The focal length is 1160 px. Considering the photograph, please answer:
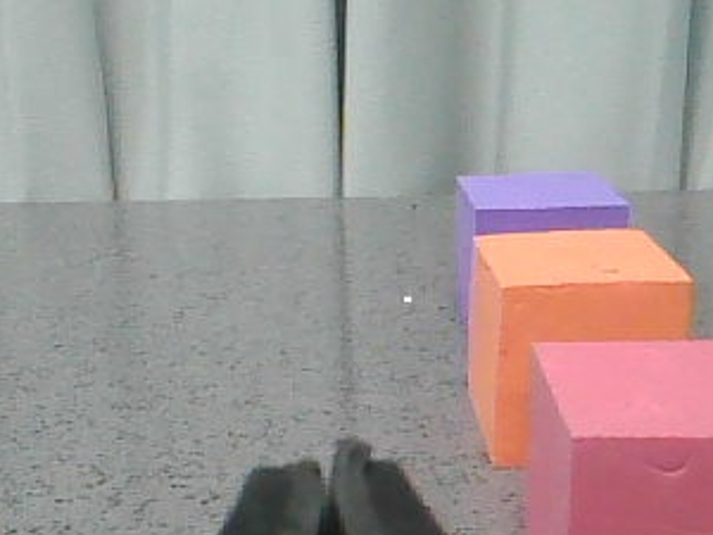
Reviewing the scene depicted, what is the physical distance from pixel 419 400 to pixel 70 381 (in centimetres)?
13.6

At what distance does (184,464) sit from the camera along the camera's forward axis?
0.38 meters

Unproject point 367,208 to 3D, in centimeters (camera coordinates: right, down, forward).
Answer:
(0.6, -3.6, 71.1)

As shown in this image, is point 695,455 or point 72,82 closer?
point 695,455

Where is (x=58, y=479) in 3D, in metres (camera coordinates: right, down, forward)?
(-0.096, 0.068, 0.373)

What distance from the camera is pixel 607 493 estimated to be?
26.6 cm

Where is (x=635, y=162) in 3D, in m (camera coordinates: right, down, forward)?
(0.171, -0.064, 0.723)

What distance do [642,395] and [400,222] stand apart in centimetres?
39.8

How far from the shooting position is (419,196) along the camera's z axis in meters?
0.73

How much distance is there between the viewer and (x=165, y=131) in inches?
29.01

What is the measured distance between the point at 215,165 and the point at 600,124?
241 millimetres

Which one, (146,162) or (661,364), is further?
(146,162)

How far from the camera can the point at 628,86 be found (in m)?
0.71

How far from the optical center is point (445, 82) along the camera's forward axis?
2.403ft

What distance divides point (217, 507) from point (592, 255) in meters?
0.15

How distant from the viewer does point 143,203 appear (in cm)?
73.6

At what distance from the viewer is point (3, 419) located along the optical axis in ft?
1.37

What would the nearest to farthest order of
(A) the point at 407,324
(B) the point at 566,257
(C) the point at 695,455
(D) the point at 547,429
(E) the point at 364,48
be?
(C) the point at 695,455, (D) the point at 547,429, (B) the point at 566,257, (A) the point at 407,324, (E) the point at 364,48

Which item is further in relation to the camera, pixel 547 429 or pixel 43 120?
pixel 43 120

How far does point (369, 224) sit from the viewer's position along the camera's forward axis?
2.211ft

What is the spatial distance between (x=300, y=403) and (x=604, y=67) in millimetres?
366

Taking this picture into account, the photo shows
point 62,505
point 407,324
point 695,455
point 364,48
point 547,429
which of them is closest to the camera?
point 695,455

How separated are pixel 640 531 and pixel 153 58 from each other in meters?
0.53
